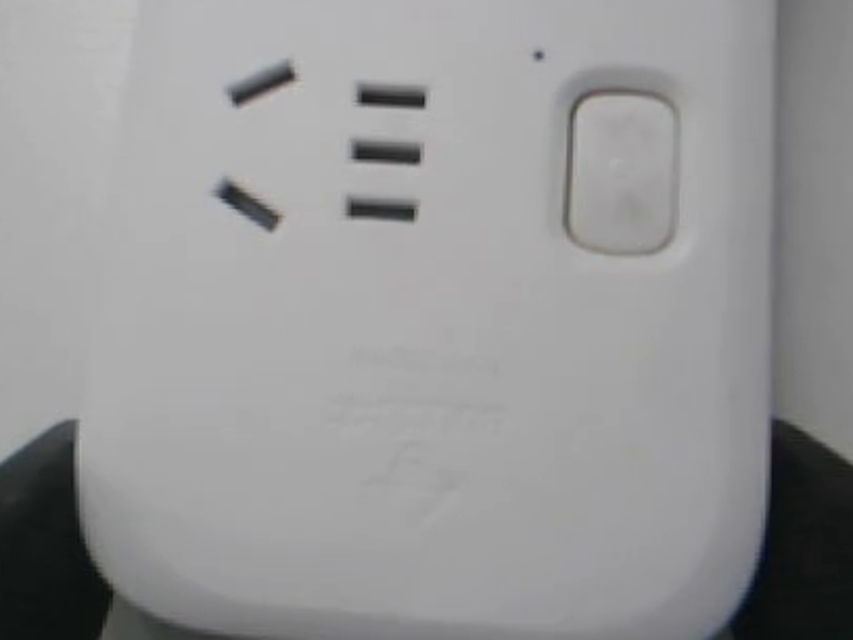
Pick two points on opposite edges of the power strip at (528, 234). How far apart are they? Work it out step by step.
Real span ~ 6.9 cm
Opposite edges: (110, 229), (769, 238)
Span in the image = sqrt((769 - 110)**2 + (238 - 229)**2) = 659 px
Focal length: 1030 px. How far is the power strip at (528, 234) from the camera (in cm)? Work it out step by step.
Depth = focal length * real span / span in the image = 1030 * 6.9 / 659 = 10.8 cm
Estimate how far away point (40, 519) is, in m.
0.099
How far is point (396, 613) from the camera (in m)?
0.098
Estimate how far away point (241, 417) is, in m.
0.101
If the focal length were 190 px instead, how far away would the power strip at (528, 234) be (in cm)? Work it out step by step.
Depth = focal length * real span / span in the image = 190 * 6.9 / 659 = 2.0 cm
